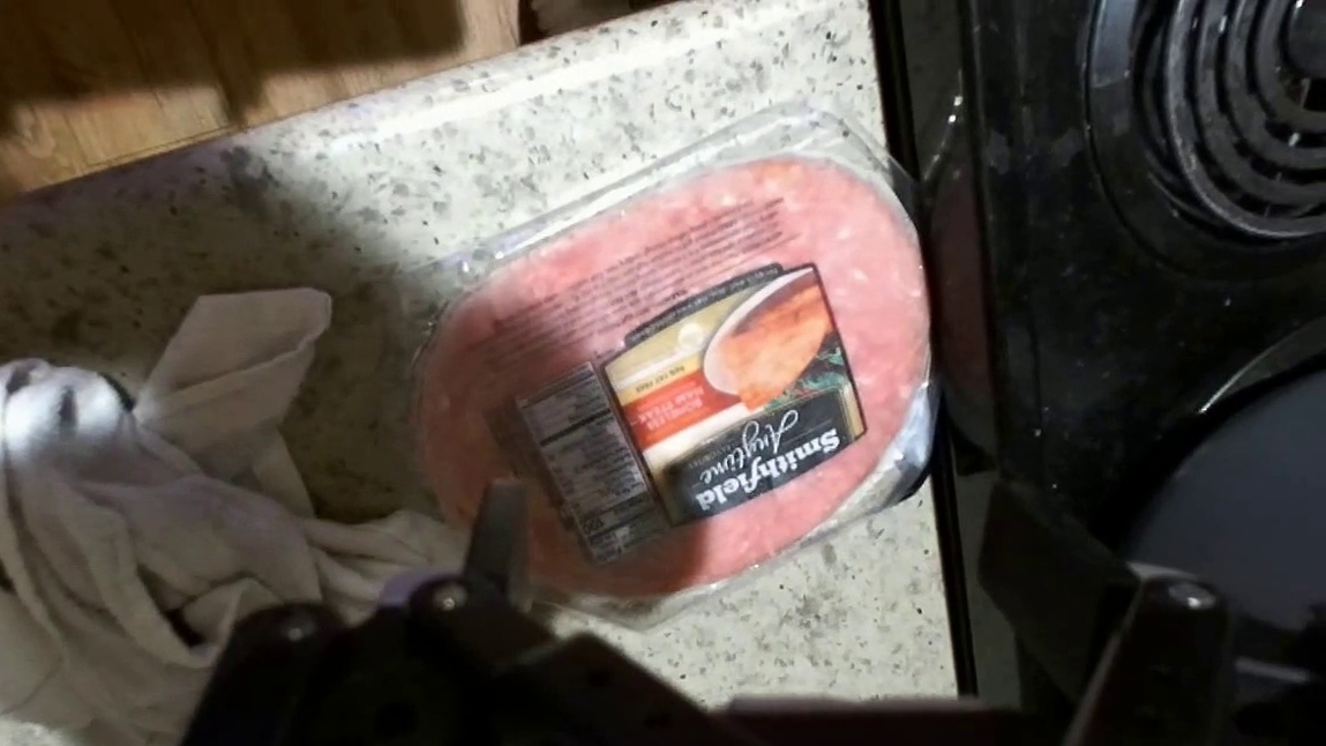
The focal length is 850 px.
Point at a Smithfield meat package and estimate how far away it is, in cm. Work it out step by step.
Position in the image: (674, 375)
Edges: (435, 493), (921, 267)
Apparent span = √((921 − 435)² + (493 − 267)²) = 536 px
Physical span ≈ 22.0 cm
Depth = focal length × physical span ÷ apparent span = 850 × 22.0 ÷ 536 = 34.9 cm
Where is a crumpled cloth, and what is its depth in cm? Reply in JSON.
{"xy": [104, 498], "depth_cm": 26.0}
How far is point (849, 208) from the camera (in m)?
0.336
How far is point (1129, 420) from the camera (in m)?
0.358
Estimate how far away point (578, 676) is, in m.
0.091
